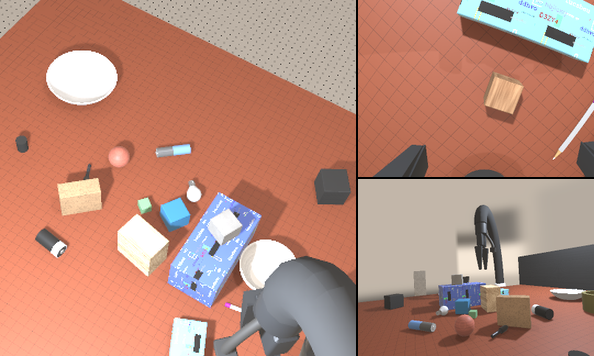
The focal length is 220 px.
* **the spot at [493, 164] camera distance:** 24.5 cm
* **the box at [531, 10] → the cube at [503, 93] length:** 7.8 cm
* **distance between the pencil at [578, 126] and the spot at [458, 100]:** 13.8 cm
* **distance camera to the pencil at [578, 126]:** 22.5 cm
